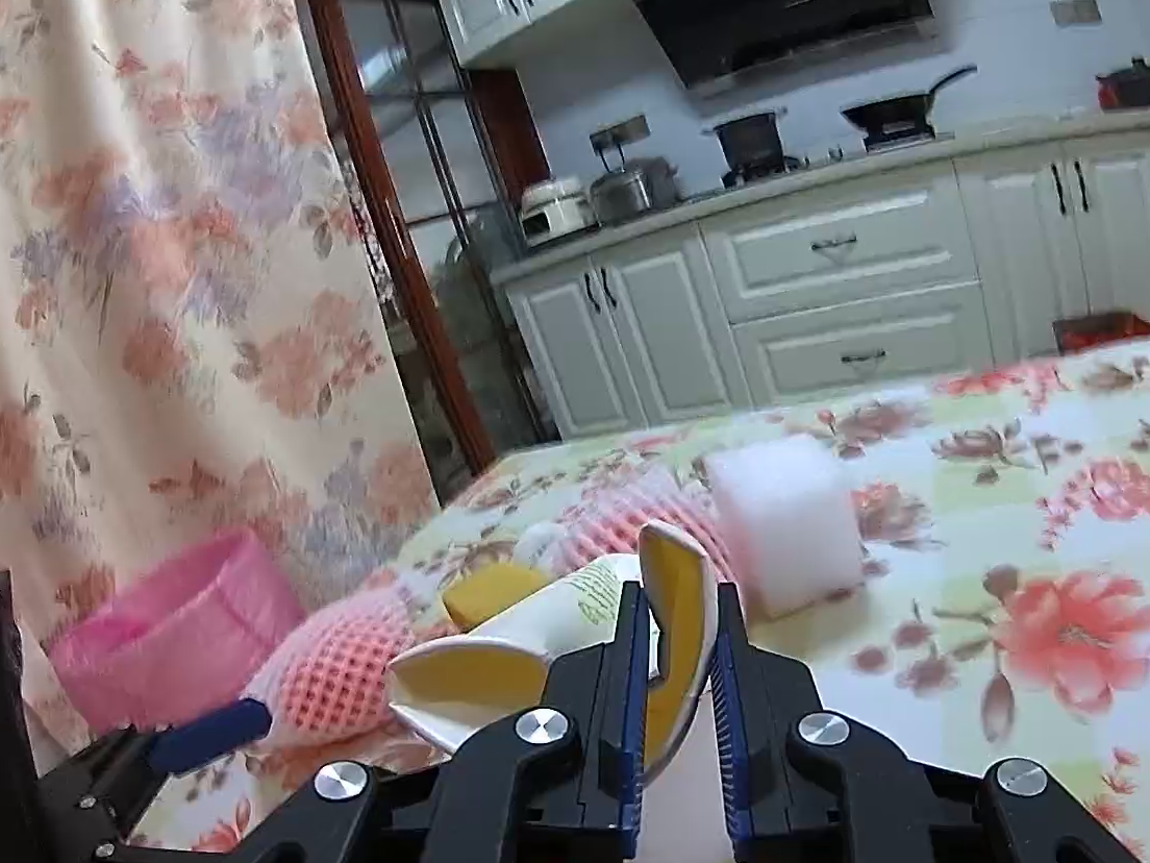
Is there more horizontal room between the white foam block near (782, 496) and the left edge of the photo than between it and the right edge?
yes

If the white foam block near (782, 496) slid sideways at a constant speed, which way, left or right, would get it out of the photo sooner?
right

